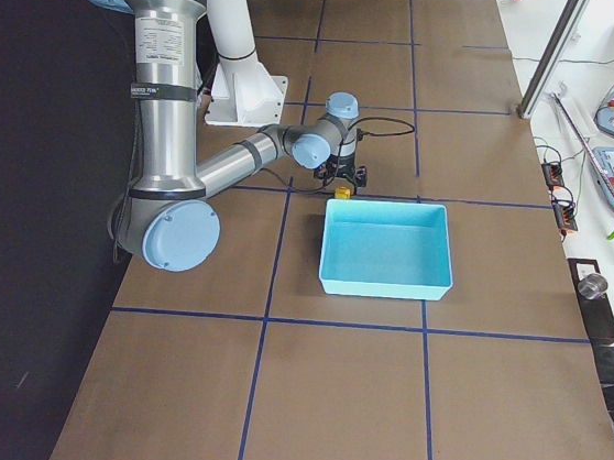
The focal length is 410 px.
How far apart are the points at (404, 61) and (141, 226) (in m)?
1.307
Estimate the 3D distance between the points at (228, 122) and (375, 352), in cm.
91.2
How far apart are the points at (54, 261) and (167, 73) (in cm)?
63.2
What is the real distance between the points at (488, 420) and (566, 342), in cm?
28.0
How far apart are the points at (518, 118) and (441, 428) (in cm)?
104.8
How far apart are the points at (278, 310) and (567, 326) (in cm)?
72.2
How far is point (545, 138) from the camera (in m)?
1.529
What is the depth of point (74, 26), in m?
0.922
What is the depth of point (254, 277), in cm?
108.7
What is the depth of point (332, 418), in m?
0.894
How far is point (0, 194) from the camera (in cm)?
77.0
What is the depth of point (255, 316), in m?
1.029
